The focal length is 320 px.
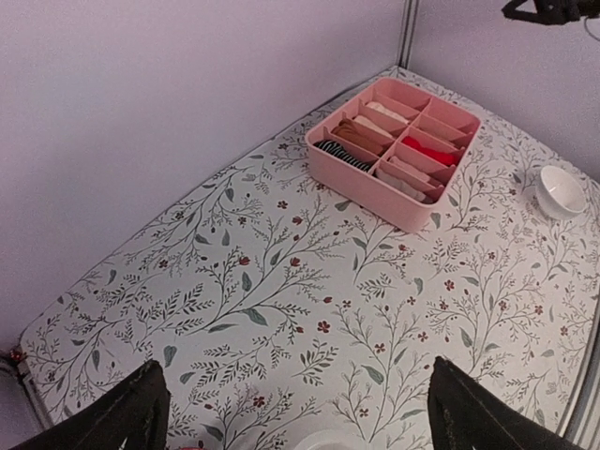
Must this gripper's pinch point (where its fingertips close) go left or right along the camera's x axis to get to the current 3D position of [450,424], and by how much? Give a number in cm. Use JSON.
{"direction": "right", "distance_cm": 4.7}

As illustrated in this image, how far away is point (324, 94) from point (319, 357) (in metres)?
0.552

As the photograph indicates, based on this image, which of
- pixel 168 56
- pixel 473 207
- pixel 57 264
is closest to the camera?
pixel 168 56

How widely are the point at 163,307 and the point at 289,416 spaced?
227 mm

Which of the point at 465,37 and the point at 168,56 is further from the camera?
the point at 465,37

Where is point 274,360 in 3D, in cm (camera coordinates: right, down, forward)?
(-2.9, 17.6, 37.6)

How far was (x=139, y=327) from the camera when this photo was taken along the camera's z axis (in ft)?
1.304

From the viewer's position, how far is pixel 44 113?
0.276 m

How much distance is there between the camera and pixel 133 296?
0.426 meters

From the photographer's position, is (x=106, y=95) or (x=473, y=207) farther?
(x=473, y=207)

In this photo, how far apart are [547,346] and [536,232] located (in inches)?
8.59

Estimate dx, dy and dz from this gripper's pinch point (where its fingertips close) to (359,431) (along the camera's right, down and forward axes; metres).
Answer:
(0.074, 0.199, 0.225)

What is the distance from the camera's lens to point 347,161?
1.630 ft

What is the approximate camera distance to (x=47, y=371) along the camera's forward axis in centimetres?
34.3

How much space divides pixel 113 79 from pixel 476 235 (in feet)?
1.926

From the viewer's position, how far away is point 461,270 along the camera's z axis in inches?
17.50

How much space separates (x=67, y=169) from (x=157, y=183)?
0.158m

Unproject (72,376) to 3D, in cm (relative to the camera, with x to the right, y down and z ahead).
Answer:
(-32.4, 22.5, 34.5)

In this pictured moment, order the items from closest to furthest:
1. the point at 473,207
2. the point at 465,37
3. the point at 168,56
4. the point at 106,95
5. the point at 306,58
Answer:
the point at 106,95 < the point at 168,56 < the point at 473,207 < the point at 306,58 < the point at 465,37

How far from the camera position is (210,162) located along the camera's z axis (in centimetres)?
54.4

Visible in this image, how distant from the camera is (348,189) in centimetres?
50.7

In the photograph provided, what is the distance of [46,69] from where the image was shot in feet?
0.818

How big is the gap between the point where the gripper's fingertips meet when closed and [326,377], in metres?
0.306

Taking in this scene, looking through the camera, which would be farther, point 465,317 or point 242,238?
point 242,238

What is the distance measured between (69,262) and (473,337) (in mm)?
611

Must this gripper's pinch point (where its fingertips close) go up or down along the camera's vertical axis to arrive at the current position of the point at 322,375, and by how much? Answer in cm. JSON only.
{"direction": "down", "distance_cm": 14.0}

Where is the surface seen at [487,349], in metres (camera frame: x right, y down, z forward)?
(0.267, 0.180, 0.368)
